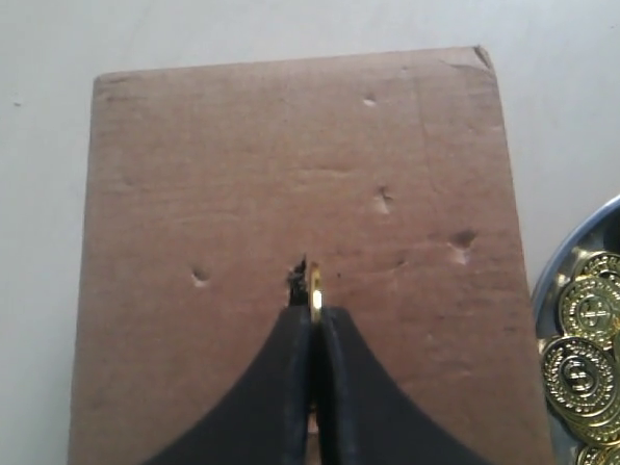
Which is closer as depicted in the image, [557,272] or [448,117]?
[448,117]

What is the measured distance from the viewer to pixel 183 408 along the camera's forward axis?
152 mm

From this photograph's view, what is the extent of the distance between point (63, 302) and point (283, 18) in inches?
7.85

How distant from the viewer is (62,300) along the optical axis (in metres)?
0.276

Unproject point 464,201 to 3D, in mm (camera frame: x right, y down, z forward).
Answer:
(47, -10, 156)

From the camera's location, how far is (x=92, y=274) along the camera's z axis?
0.535 ft

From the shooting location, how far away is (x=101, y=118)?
6.86 inches

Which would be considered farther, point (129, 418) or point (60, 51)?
point (60, 51)

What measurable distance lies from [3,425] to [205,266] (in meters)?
0.182

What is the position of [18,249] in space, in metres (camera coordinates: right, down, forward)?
(-0.160, 0.009, 0.285)

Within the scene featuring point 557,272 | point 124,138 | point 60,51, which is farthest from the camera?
point 60,51

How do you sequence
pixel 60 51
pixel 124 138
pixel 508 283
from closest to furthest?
pixel 508 283 < pixel 124 138 < pixel 60 51

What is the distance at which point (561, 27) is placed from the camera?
0.904 ft

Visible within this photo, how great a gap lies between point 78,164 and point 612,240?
0.281 meters

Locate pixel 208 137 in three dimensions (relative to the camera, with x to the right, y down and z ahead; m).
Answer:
(-0.034, -0.031, 0.169)

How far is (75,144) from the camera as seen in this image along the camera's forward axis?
0.968 ft

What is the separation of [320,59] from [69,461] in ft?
0.478

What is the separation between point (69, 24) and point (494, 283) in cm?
29.6

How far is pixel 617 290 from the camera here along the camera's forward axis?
0.789 ft

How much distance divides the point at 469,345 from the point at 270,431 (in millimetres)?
92

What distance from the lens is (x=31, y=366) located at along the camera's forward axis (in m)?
0.270

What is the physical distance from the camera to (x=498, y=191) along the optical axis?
155 mm

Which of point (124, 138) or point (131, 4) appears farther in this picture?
point (131, 4)
